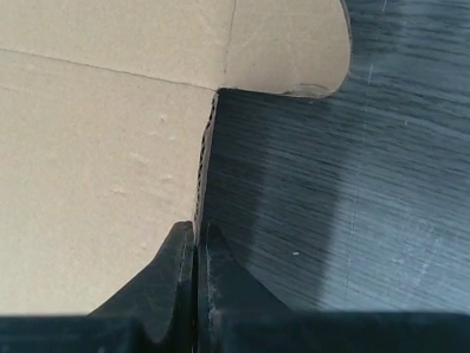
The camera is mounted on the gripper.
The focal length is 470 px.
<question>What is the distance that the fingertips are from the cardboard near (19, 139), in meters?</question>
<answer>0.13m</answer>
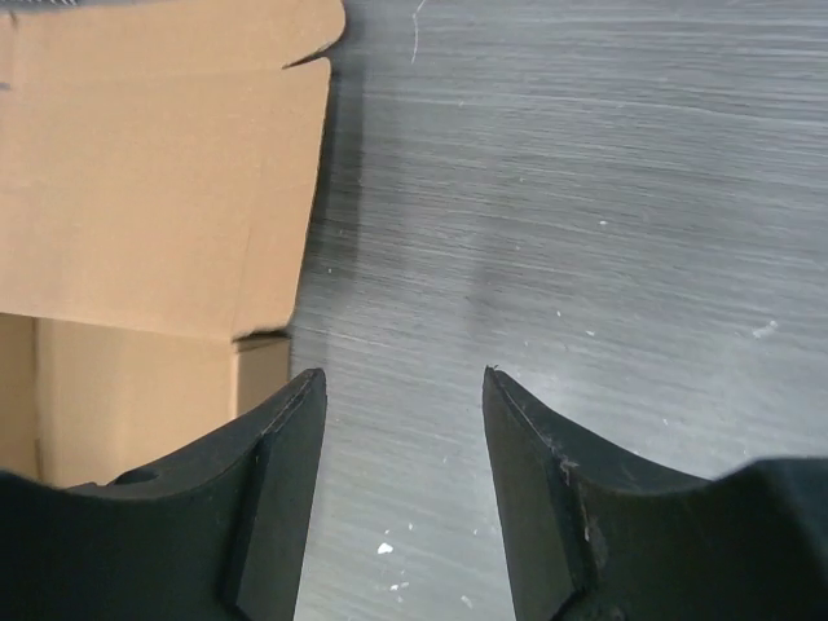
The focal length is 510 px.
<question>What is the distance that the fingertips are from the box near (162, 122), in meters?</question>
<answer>0.32m</answer>
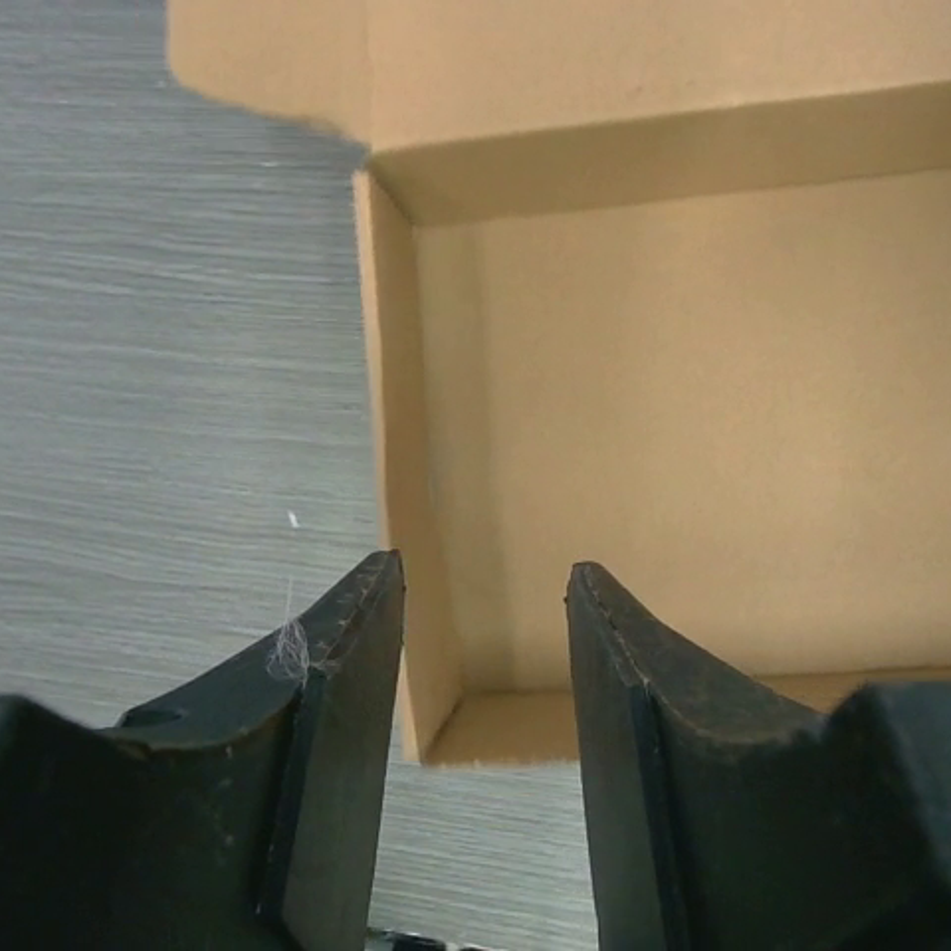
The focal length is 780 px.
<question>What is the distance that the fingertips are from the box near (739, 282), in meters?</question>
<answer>0.19m</answer>
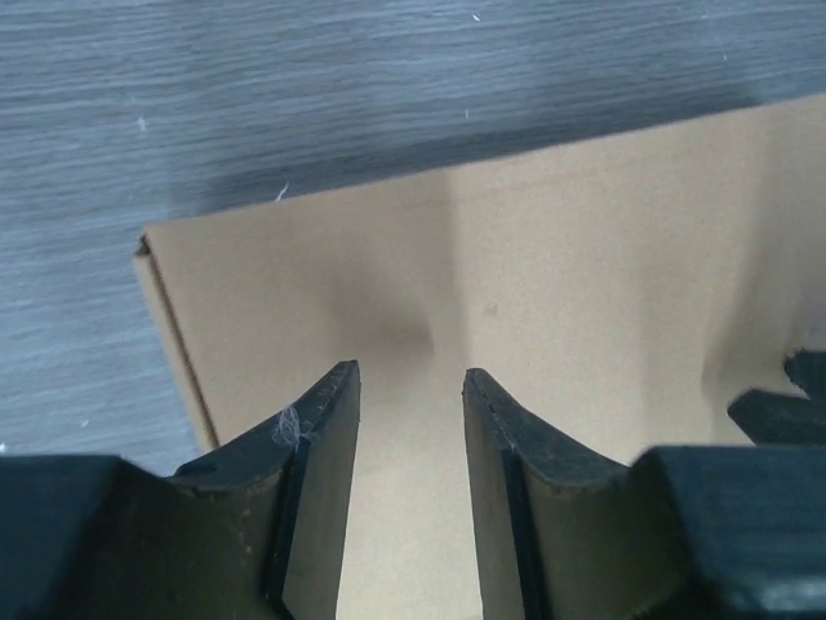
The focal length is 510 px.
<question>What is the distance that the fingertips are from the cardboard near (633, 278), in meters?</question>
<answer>0.09m</answer>
